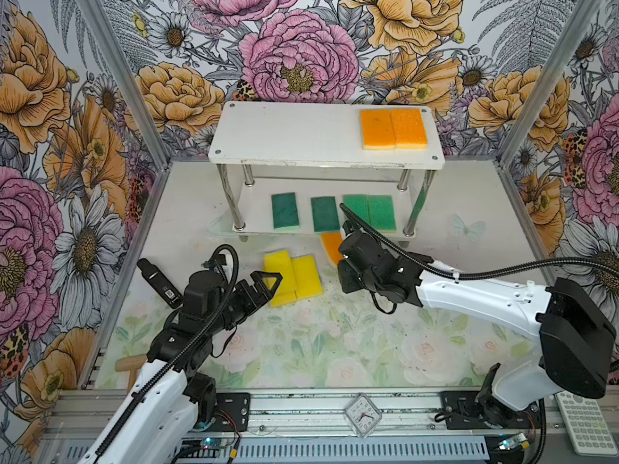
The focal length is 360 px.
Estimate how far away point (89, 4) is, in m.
0.861
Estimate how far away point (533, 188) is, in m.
1.138
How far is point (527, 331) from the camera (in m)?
0.468
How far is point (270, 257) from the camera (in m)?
0.960
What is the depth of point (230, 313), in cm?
68.8
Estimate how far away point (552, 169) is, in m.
1.043
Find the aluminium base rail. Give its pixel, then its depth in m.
(287, 427), 0.744 m
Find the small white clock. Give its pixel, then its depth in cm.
(361, 414), 73.5 cm
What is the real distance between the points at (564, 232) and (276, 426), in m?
0.889
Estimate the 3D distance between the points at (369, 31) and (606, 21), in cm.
55.7
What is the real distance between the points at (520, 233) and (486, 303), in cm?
66.7
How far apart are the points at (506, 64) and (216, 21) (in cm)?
81.4
